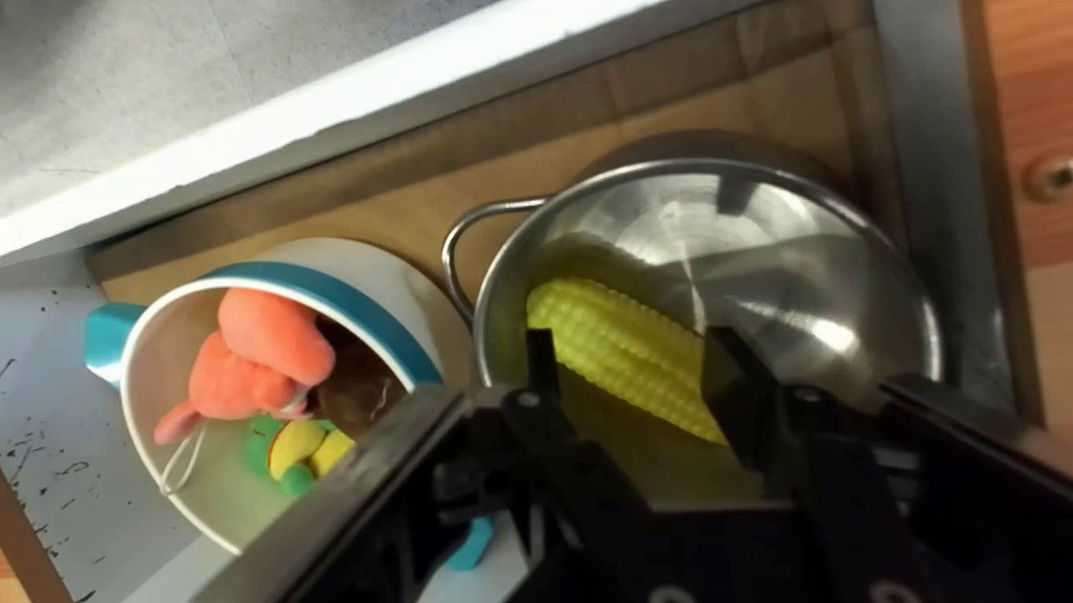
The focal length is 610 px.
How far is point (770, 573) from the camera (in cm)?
7.8
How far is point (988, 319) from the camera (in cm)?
12.2
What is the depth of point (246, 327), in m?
0.202
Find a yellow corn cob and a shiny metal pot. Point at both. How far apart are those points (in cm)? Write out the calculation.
Yellow corn cob: pixel (620, 347), depth ≈ 19.5 cm
Shiny metal pot: pixel (805, 275), depth ≈ 18.3 cm
Offset in the image plane ≈ 5.8 cm
Depth offset = 19.5 − 18.3 = 1.2 cm
Distance = √(offset in the image plane² + depth offset²) = √(5.8² + 1.2²) = 5.9 cm
